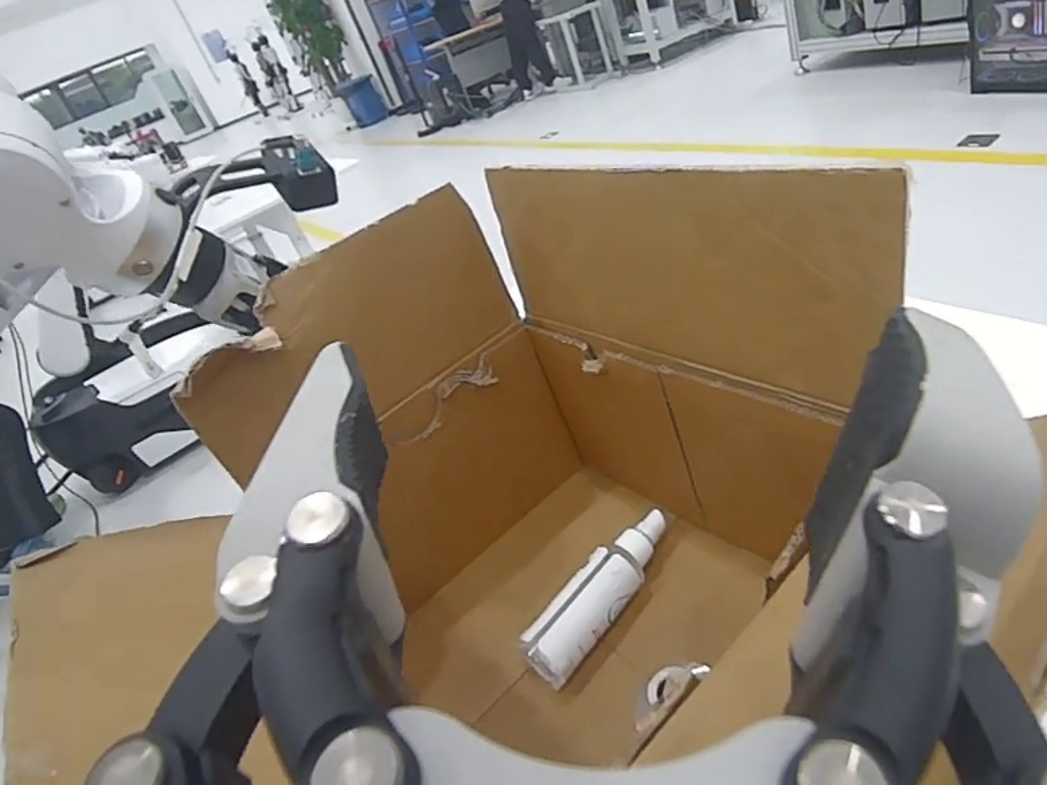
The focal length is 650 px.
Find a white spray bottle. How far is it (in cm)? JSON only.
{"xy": [592, 598], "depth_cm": 42.6}
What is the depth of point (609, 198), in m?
0.390
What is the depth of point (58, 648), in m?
0.263
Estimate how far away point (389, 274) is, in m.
0.455
